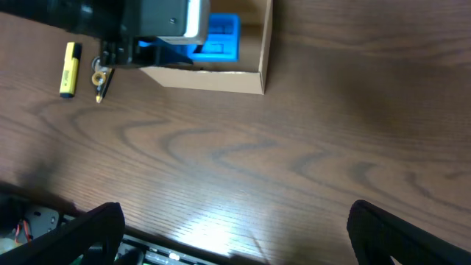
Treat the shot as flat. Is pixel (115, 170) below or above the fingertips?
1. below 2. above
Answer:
2. above
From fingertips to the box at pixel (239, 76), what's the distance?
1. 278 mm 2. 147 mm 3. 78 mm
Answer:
1. 278 mm
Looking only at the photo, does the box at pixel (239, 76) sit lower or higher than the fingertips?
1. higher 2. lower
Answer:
1. higher
